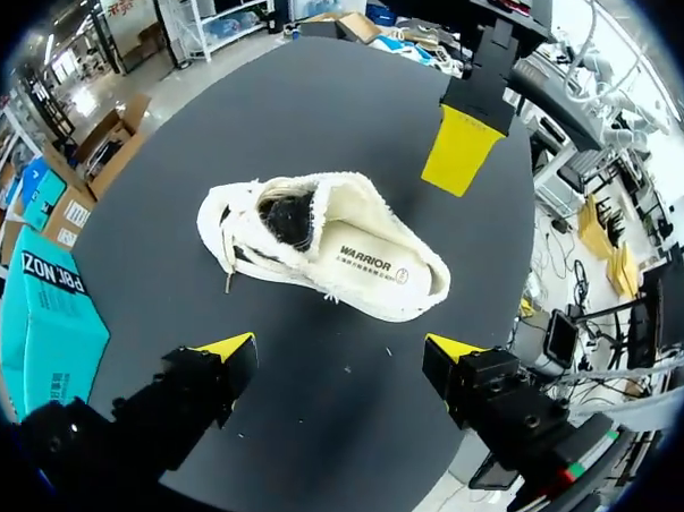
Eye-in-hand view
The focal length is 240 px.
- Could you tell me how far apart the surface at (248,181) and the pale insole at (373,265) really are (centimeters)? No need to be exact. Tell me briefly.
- Looks like 19 cm.
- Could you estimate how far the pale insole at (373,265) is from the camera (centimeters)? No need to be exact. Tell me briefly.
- Somewhere near 22 cm.
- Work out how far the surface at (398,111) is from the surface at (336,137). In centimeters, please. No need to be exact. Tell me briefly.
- About 14 cm, straight-line.
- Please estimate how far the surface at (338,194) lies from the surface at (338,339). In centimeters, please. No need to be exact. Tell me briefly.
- ~14 cm
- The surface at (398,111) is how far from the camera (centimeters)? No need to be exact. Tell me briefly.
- It's 35 cm away.
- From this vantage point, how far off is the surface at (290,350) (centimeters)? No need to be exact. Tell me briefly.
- Close to 22 cm.
